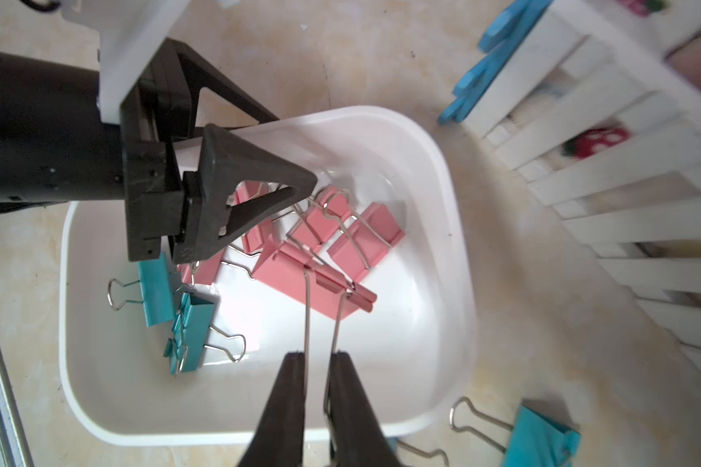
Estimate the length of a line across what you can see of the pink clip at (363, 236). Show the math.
Real size ≈ 3.2 cm
Edges: (351, 225), (384, 257)
Size in pixels = √((384 - 351)² + (257 - 225)²) = 46 px
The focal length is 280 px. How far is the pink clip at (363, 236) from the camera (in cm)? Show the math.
Distance from the camera = focal length × real size / size in pixels = 280 × 3.2 / 46 = 19.5 cm
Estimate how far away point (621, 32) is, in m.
0.11
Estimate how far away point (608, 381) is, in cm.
17.6
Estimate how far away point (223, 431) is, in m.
0.15
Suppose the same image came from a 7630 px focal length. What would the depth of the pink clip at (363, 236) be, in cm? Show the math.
Distance from the camera = focal length × real size / size in pixels = 7630 × 3.2 / 46 = 530.8 cm
